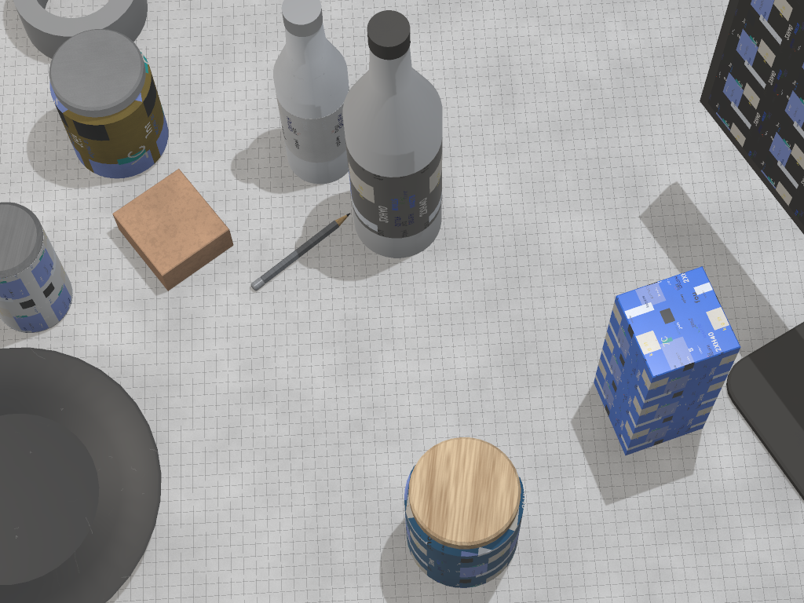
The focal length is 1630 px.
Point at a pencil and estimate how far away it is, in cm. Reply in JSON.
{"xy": [297, 253], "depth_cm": 139.1}
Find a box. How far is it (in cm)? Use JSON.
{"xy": [173, 229], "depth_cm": 137.3}
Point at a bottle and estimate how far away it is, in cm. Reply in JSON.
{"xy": [394, 145], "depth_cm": 121.8}
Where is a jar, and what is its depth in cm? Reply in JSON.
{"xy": [108, 103], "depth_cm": 132.1}
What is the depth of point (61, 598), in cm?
127.3
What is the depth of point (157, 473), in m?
1.304
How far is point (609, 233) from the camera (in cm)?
140.1
